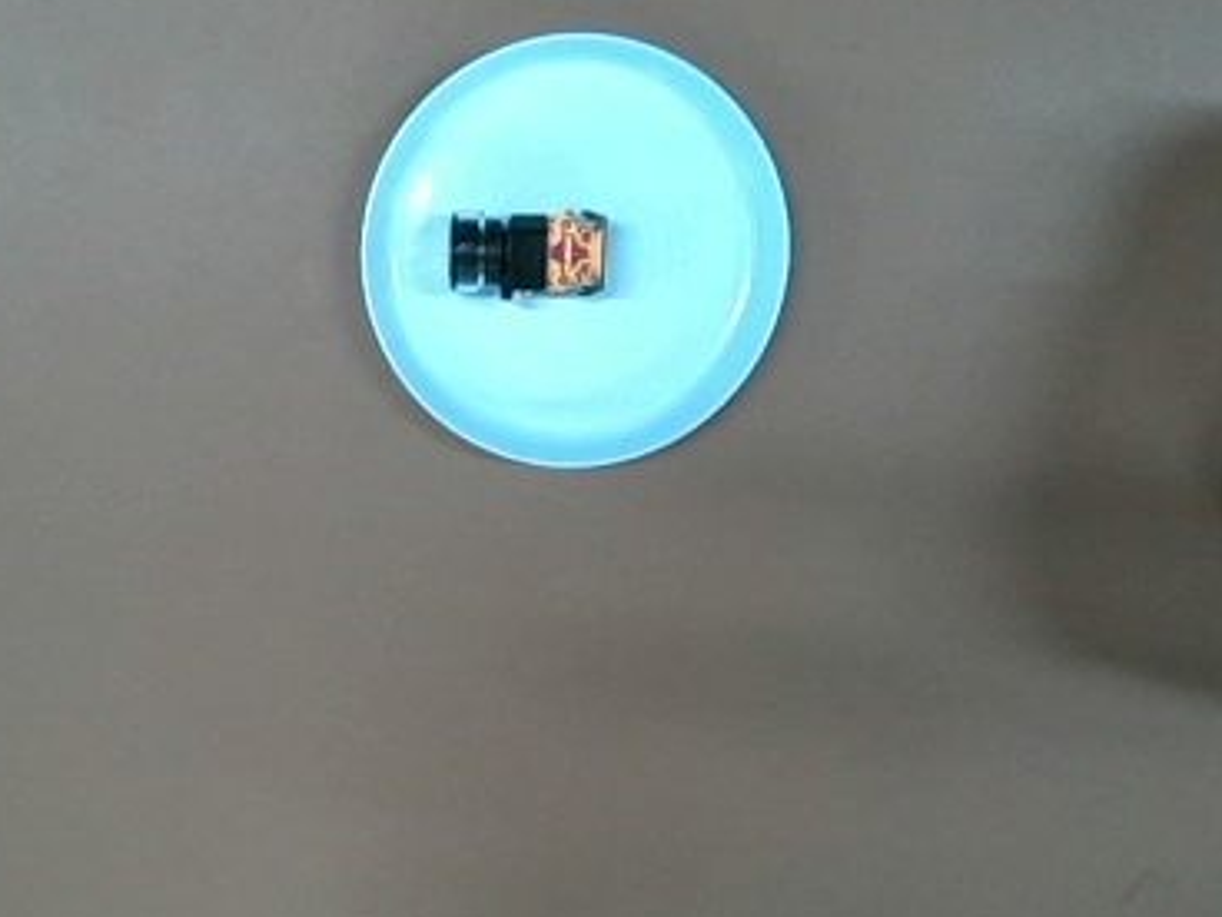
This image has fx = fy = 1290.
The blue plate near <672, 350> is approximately 7.4 in in width.
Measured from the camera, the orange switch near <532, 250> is 21.8 in away.
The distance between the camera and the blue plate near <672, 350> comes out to 22.7 in.
